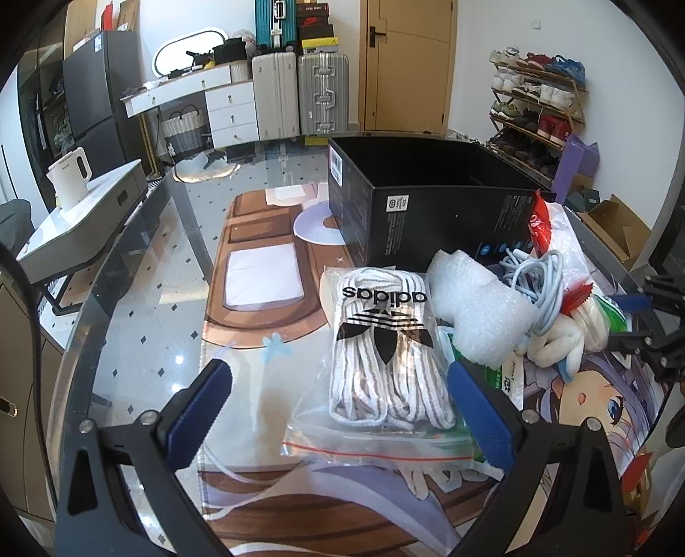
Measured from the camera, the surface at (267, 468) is 0.099 m away.
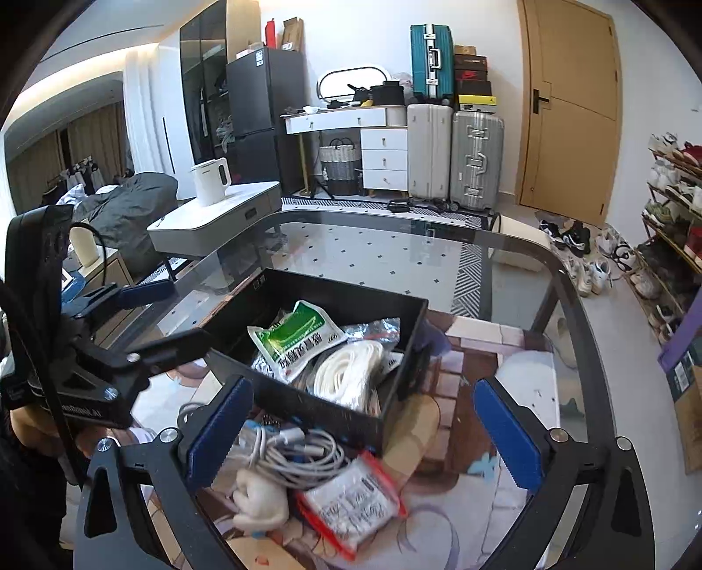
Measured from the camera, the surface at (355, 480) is 0.156 m away.
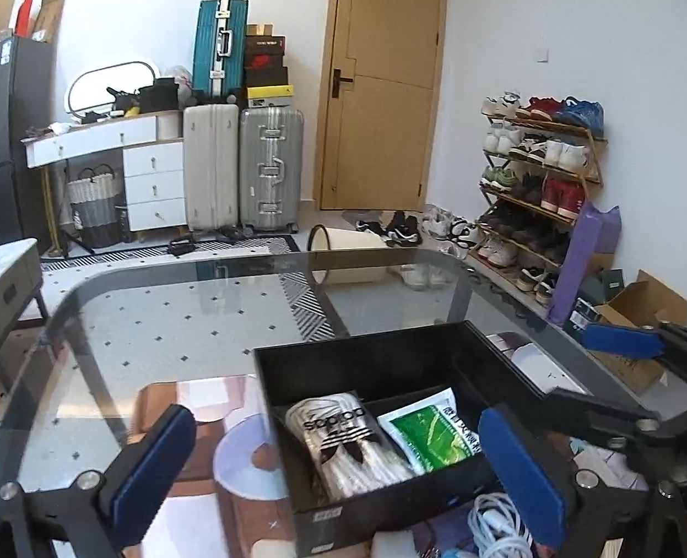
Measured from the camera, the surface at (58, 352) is 0.280 m away.
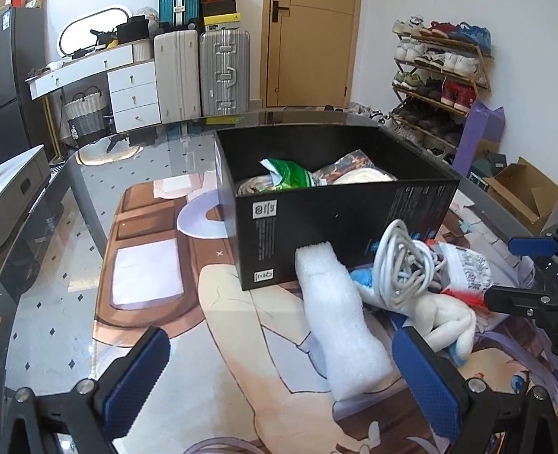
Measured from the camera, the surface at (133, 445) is 0.086 m away.
